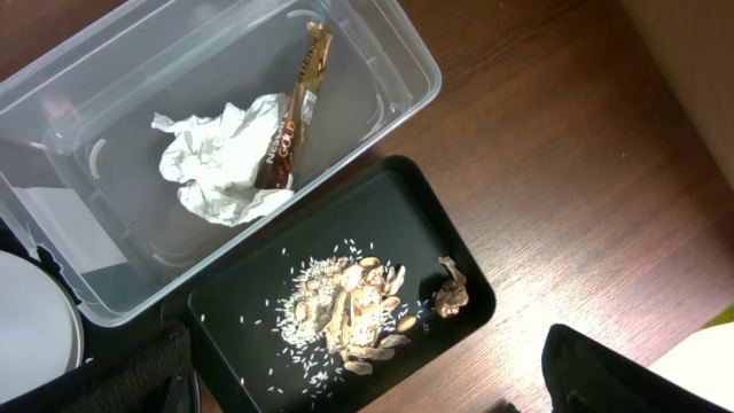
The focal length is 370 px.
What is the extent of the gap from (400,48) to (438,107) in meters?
0.103

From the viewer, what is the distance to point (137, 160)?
363 millimetres

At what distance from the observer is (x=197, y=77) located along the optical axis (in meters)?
0.371

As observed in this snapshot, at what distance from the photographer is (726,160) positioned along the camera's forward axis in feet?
1.405

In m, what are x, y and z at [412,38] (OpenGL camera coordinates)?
(0.038, 0.129, -0.287)

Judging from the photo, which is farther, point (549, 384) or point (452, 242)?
point (452, 242)

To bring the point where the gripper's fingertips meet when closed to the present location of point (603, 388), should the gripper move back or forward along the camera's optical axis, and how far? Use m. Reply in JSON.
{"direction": "back", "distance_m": 0.024}

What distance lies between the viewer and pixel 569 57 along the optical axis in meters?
0.421

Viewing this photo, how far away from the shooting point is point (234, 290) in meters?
0.372

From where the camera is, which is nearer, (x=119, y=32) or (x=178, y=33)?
(x=119, y=32)

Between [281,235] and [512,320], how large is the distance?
265 millimetres

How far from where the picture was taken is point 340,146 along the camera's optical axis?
1.262 feet

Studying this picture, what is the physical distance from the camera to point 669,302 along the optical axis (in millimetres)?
427

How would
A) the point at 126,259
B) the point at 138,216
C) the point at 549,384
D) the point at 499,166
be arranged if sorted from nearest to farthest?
the point at 549,384, the point at 126,259, the point at 138,216, the point at 499,166

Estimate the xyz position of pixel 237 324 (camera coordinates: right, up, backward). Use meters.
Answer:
(-0.126, -0.119, -0.372)

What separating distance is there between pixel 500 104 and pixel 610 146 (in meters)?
0.140

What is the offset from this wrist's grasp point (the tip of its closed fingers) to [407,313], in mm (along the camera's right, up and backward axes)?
(46, -78, -292)

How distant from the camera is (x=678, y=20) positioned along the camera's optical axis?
1.286 feet

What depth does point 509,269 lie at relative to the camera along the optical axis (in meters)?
0.407

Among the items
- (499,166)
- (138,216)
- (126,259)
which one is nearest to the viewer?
(126,259)

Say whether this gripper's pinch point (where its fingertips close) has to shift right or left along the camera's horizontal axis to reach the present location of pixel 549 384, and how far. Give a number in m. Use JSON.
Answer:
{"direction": "right", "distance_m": 0.046}

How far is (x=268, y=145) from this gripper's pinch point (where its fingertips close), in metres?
0.263

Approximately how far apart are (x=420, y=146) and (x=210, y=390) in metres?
0.320

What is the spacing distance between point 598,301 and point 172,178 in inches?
18.26

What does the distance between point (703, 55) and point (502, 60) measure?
0.204 metres

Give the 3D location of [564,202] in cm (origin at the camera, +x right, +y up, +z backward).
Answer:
(22.6, 0.3, -41.6)

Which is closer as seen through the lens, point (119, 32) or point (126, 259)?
point (119, 32)
